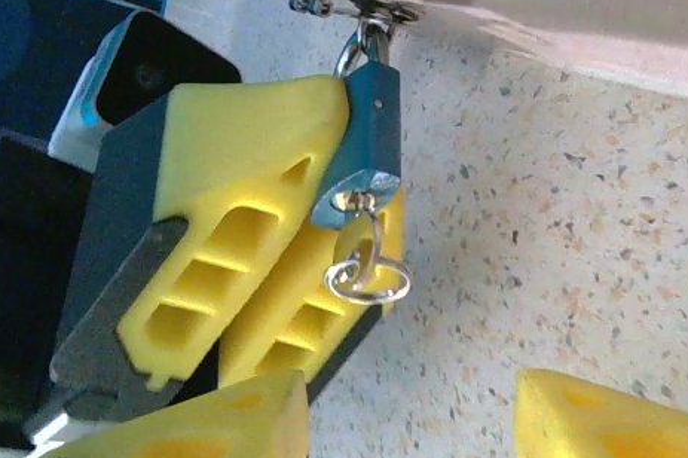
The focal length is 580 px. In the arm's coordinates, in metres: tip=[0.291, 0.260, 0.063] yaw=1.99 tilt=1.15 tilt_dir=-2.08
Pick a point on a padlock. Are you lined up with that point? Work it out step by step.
Padlock: pixel (373, 136)
Going straight down, the gripper lands at: (614, 397)
Offset right in the picture ~ 0.004 m
Offset up in the picture ~ 0.043 m
Picture right, in the arm's axes = (cos(yaw), sin(yaw)) = (cos(1.99), sin(1.99)) = (-0.407, 0.913)
Picture up, in the arm's axes = (-sin(yaw), cos(yaw)) = (-0.913, -0.407)
Move = offset right * picture right + offset up * picture up = 0.004 * (-0.407, 0.913) + 0.043 * (-0.913, -0.407) = (-0.041, -0.014) m
Goal = tip + move = (0.291, 0.260) + (-0.041, -0.014) = (0.250, 0.246) m
Length of the move = sqrt((-0.041)**2 + (-0.014)**2) = 0.043 m
Lined up (within 0.02 m)? 0.043 >= 0.02, so no
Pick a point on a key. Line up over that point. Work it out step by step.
Key: pixel (358, 207)
Going straight down, the gripper lands at: (614, 397)
Offset right in the picture ~ -0.005 m
Offset up in the picture ~ 0.033 m
Picture right, in the arm's axes = (cos(yaw), sin(yaw)) = (cos(1.99), sin(1.99)) = (-0.407, 0.913)
Picture up, in the arm's axes = (-sin(yaw), cos(yaw)) = (-0.913, -0.407)
Move = offset right * picture right + offset up * picture up = -0.005 * (-0.407, 0.913) + 0.033 * (-0.913, -0.407) = (-0.028, -0.018) m
Goal = tip + move = (0.291, 0.260) + (-0.028, -0.018) = (0.263, 0.242) m
Length of the move = sqrt((-0.028)**2 + (-0.018)**2) = 0.033 m
Lined up before the move (within 0.02 m)? 0.033 >= 0.02, so no
